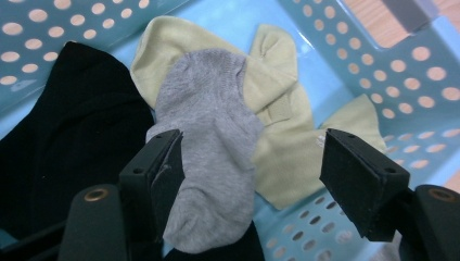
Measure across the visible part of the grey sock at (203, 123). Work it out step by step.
Actual size ≈ 13.9 cm
Edges: (192, 52), (223, 245)
Apparent size = √((223 - 192)² + (245 - 52)²) = 195 px
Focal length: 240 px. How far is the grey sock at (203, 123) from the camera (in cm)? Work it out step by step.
Depth = focal length × actual size / apparent size = 240 × 13.9 / 195 = 17.1 cm
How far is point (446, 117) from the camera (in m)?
0.147
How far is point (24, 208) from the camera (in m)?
0.150
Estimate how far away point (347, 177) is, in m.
0.083
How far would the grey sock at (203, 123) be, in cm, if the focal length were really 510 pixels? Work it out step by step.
Depth = focal length × actual size / apparent size = 510 × 13.9 / 195 = 36.4 cm
